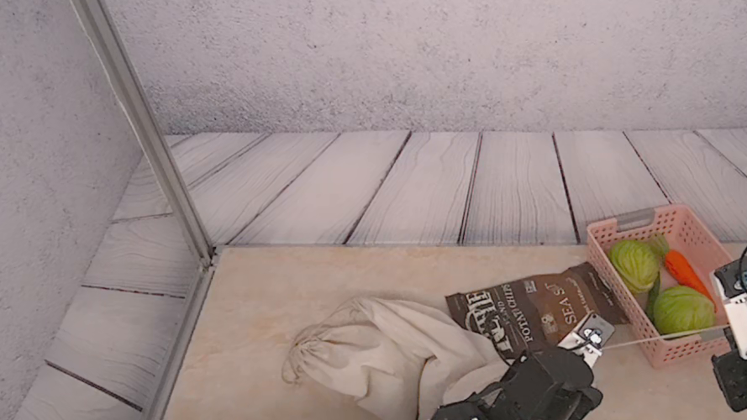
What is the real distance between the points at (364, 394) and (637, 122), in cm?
63.4
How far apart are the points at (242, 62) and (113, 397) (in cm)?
55.2
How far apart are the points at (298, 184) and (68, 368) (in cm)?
48.8
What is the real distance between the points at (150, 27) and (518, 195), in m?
0.646
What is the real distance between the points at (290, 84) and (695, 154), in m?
0.699
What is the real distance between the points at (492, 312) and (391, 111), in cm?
37.8
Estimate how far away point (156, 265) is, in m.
1.113
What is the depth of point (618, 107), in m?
1.042
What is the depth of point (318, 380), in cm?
98.7
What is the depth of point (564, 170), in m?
1.144
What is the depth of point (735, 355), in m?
0.609
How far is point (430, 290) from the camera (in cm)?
118.2
